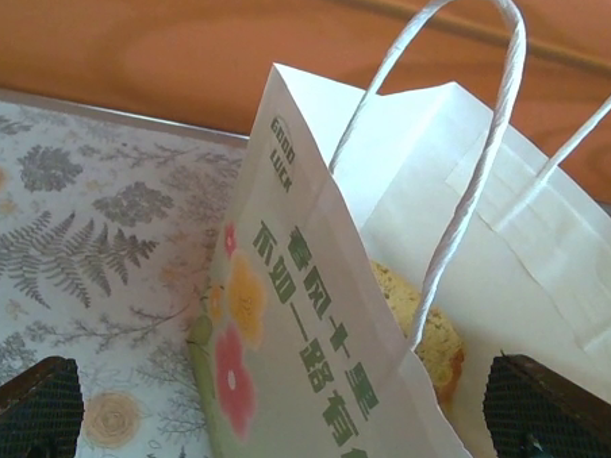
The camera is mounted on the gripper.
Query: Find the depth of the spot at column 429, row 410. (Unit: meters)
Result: It's roughly 0.159 meters from the lens.
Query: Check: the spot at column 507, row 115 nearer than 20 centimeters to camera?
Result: yes
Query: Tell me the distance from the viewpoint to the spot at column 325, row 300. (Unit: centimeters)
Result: Maybe 21.7 centimeters.
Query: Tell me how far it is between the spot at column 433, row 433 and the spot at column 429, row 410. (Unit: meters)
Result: About 0.006 meters apart.
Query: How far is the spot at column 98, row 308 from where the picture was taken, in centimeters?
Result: That's 41.9 centimeters.
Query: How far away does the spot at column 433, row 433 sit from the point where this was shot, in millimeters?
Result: Around 158 millimeters.
